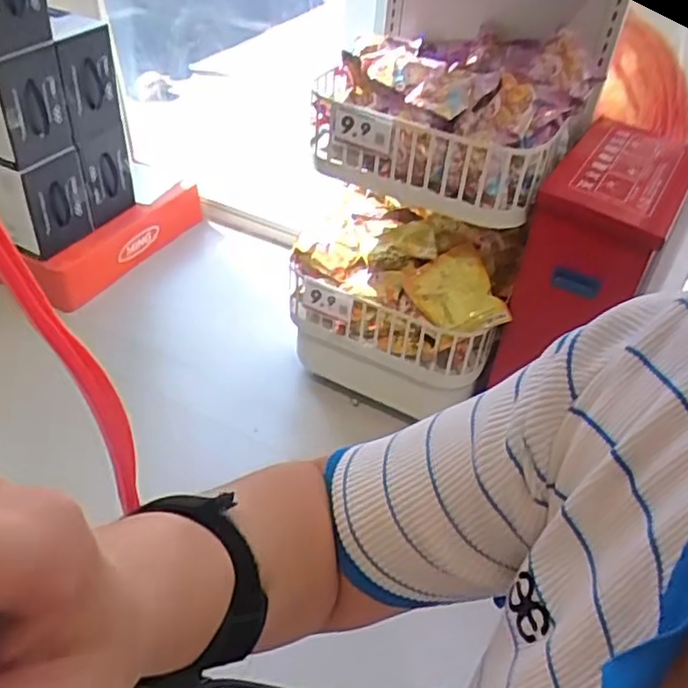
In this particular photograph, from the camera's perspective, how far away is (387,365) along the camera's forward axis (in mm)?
1294

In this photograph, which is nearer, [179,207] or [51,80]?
[51,80]

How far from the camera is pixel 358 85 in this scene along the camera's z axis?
1.093 meters

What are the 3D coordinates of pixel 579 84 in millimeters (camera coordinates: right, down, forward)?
(389, -429, 1140)

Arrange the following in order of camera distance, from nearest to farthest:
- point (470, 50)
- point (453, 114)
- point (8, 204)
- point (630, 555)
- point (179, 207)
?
point (630, 555) → point (453, 114) → point (470, 50) → point (8, 204) → point (179, 207)

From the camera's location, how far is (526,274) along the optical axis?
115.4 centimetres

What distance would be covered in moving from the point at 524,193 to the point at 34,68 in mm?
961

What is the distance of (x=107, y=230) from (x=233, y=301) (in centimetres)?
34.2

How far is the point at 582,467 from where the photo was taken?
10.78 inches

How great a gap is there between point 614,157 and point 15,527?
47.00 inches

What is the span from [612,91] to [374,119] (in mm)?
621

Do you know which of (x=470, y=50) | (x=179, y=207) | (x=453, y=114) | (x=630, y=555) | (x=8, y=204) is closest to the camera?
(x=630, y=555)

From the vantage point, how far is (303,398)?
5.247ft

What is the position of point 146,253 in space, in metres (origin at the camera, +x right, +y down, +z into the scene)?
(-0.497, -0.227, 1.733)

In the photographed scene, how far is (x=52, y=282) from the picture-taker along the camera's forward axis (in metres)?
1.528

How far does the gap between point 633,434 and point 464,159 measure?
0.853m

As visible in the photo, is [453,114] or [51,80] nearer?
[453,114]

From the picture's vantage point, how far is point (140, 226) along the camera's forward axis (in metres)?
1.718

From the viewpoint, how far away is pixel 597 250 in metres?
1.047

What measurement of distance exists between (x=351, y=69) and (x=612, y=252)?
49.8 centimetres

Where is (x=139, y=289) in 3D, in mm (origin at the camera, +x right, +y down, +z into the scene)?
(-492, -130, 1657)

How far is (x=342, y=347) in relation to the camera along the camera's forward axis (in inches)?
51.98
